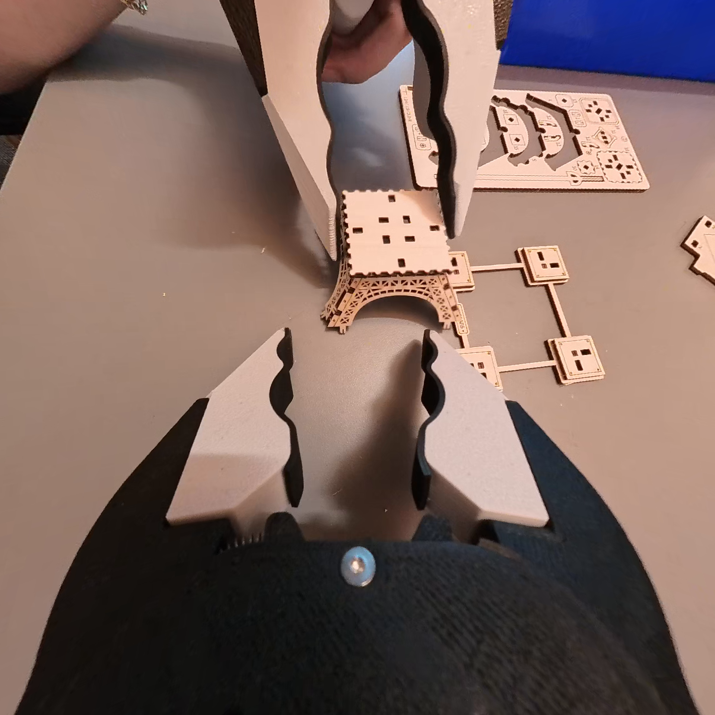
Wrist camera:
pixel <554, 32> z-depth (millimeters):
213
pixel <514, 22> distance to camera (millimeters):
207
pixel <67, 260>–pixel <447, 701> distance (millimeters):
218
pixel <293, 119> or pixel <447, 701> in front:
pixel <447, 701>
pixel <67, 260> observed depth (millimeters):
154
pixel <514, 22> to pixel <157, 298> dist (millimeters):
295
